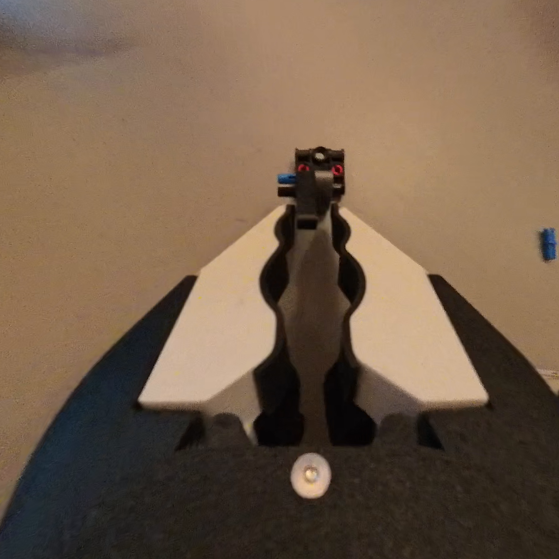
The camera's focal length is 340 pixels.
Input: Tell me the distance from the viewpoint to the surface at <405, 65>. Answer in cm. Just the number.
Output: 16.8
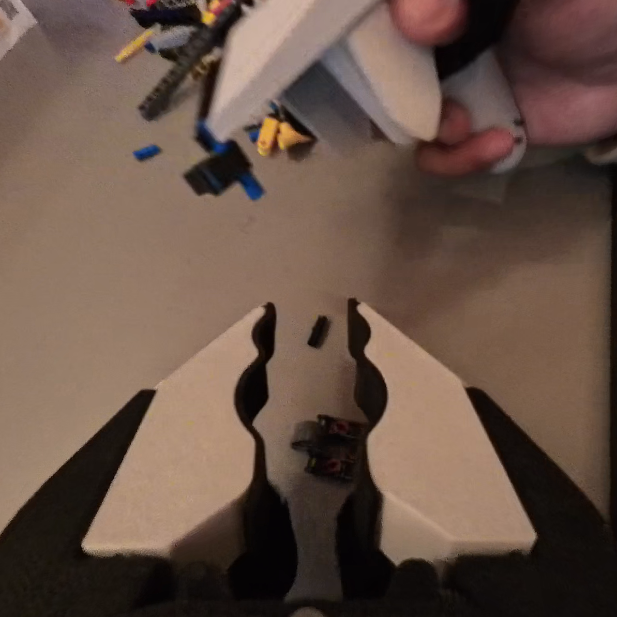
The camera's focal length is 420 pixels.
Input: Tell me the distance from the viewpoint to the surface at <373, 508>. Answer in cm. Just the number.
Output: 6.9
